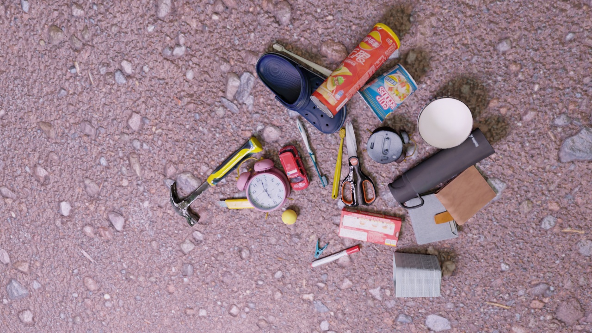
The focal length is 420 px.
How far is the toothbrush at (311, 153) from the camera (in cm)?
106.7
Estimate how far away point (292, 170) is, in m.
1.054
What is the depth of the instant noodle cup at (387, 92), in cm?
94.6
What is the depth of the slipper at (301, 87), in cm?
98.2
